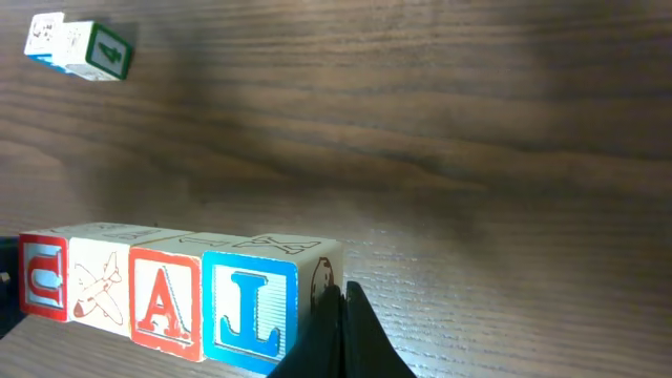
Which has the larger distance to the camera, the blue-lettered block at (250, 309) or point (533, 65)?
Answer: point (533, 65)
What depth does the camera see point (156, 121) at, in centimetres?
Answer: around 23.1cm
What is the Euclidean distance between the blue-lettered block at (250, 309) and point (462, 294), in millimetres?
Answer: around 116mm
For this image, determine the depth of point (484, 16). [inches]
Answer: around 7.1in
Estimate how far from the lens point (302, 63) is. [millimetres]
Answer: around 207mm
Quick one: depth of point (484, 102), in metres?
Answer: around 0.174m
